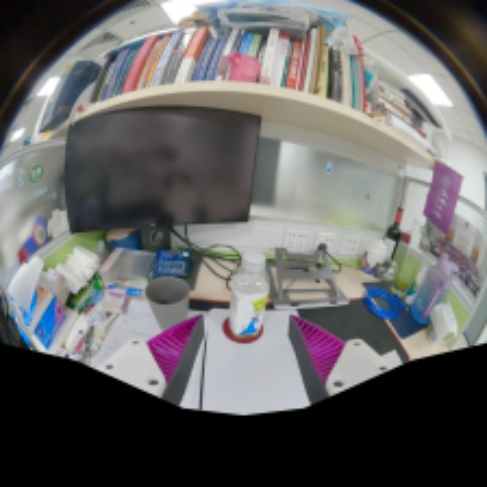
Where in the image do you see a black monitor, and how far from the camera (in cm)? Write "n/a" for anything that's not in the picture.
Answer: (164,170), 42.7 centimeters
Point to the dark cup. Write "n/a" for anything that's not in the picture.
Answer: (168,290)
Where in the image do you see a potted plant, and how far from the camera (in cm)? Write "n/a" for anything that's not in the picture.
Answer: n/a
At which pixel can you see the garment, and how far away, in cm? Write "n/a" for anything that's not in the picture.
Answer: n/a
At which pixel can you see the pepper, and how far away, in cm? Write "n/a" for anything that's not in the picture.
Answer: n/a
